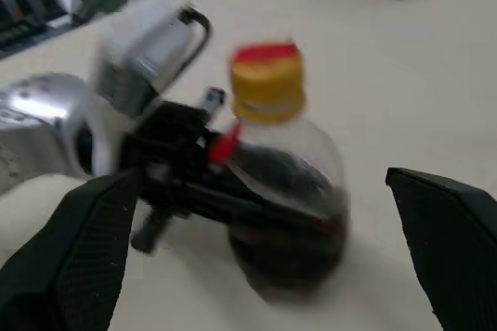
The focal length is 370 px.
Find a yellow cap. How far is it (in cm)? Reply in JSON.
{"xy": [266, 70], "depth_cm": 14.4}
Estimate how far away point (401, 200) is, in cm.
9.6
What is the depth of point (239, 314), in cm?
23.4
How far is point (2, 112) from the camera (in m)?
0.214
